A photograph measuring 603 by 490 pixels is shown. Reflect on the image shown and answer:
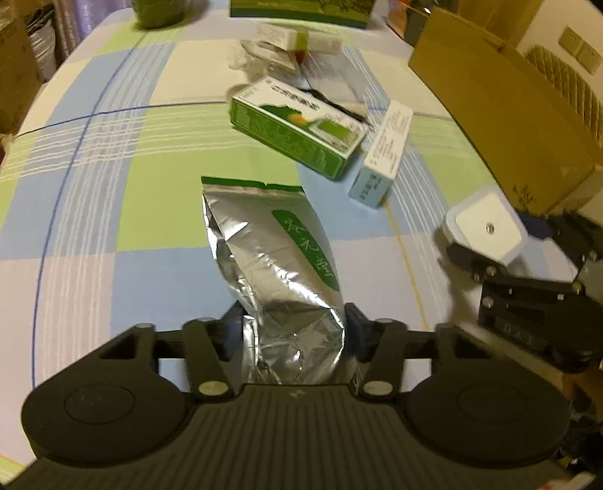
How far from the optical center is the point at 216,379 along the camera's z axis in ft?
0.210

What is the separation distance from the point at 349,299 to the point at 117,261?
0.537 ft

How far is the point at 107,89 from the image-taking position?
9.86 inches

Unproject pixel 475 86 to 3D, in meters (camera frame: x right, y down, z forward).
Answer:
(0.237, -0.204, 0.276)

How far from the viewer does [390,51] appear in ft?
1.343

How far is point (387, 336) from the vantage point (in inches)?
3.46

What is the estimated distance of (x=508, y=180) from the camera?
0.270 m

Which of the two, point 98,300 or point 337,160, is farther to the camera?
point 337,160

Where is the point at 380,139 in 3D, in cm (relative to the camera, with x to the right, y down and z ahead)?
(7.0, -8.4, 21.7)

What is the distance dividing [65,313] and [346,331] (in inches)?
7.28

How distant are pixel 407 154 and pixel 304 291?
0.712 feet

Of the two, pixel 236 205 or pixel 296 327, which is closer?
pixel 296 327

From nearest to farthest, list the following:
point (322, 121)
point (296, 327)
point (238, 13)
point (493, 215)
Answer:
point (296, 327), point (493, 215), point (322, 121), point (238, 13)

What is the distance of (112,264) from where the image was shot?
6.56 inches

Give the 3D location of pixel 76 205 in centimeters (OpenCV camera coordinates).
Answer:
(-18.3, -2.9, 18.1)

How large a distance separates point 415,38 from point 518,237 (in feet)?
1.627

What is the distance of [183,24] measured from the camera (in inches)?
13.86

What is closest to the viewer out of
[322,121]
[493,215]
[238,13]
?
[493,215]

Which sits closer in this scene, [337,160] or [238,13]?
[337,160]

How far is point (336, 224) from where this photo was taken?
0.214 meters

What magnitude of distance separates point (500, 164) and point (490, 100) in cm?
8.3

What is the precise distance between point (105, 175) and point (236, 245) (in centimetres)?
15.9

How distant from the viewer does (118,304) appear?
155 mm
